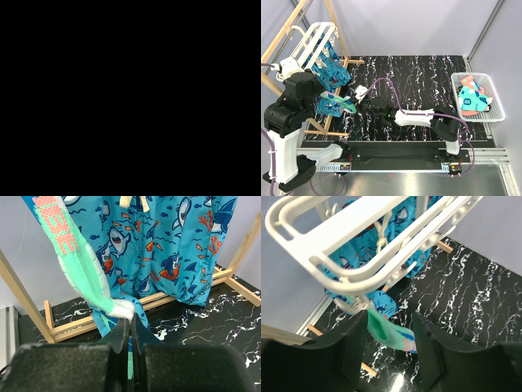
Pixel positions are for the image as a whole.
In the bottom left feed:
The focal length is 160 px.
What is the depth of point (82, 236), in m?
0.115
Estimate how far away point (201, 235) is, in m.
0.358
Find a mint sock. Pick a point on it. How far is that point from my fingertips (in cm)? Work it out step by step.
Where the fingertips would meet: at (130, 316), depth ≈ 14.9 cm
Mint sock: at (83, 273), depth ≈ 11.4 cm
Ahead = object depth - fingertip depth = 11.4 - 14.9 = -3.5 cm
Right of the fingertips ≈ -3.3 cm
Down from the fingertips ≈ -3.5 cm
Distance = sqrt(ahead^2 + right^2 + down^2) = sqrt((-3.5)^2 + (-3.3)^2 + (-3.5)^2) = 5.9 cm
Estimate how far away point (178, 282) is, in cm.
41.5
